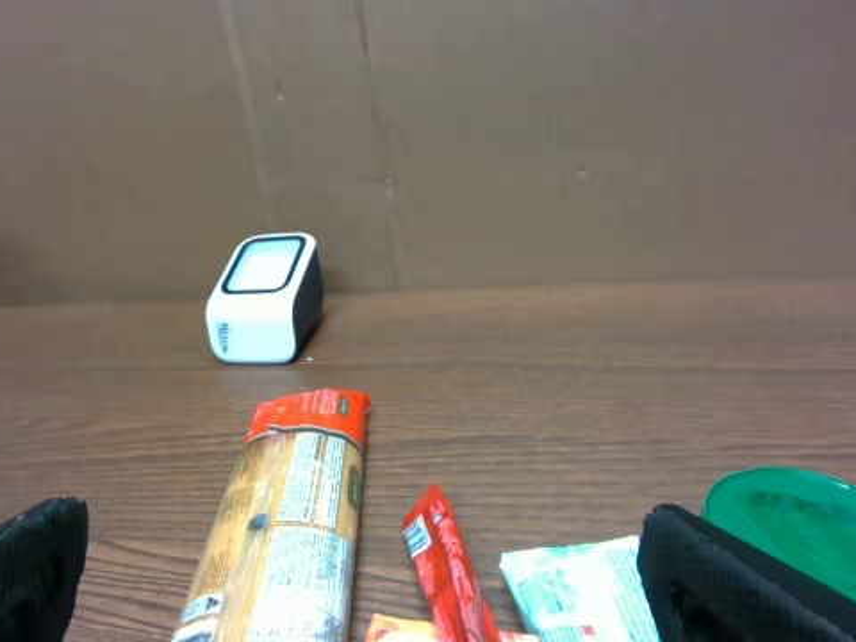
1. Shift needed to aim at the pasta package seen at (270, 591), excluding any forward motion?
Move 4.5 centimetres left and 15.5 centimetres down.
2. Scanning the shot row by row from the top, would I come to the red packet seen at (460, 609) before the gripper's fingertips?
No.
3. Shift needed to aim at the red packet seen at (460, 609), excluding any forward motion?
Move 4.0 centimetres right and 14.5 centimetres down.
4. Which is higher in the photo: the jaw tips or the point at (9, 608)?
In the photo, the jaw tips appear higher than the point at (9, 608).
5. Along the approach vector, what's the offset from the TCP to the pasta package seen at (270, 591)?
Roughly 11.9 centimetres.
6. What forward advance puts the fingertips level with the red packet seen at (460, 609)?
10.1 centimetres more.
